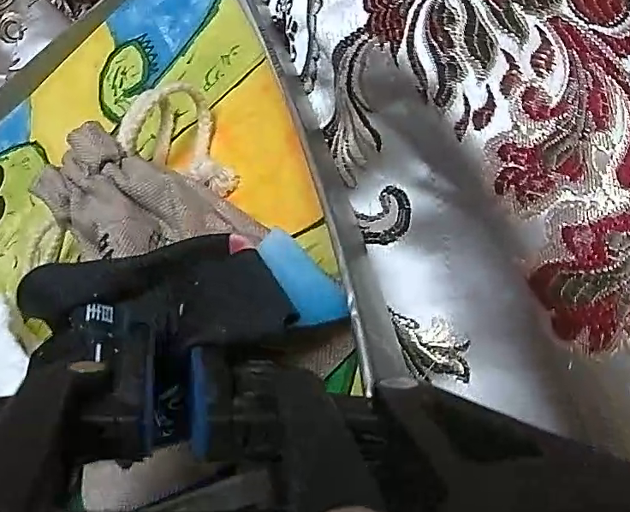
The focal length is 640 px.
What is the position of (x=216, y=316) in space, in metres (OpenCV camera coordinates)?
(-0.020, 0.012, 0.129)

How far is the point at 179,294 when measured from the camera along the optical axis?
0.134 m

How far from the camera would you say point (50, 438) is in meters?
0.073

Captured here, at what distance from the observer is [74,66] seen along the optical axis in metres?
0.260

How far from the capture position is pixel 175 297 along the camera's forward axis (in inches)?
5.27

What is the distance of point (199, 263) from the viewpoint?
0.142 meters

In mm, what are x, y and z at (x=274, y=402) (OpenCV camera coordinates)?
(-6, 22, 96)

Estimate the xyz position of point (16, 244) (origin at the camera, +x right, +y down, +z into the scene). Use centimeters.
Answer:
(-11.6, -0.3, 23.1)

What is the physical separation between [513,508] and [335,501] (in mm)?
19

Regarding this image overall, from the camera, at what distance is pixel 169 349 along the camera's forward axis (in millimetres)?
122

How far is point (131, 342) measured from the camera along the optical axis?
0.392ft

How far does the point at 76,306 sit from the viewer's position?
13.2cm

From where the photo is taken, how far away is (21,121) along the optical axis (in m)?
0.269
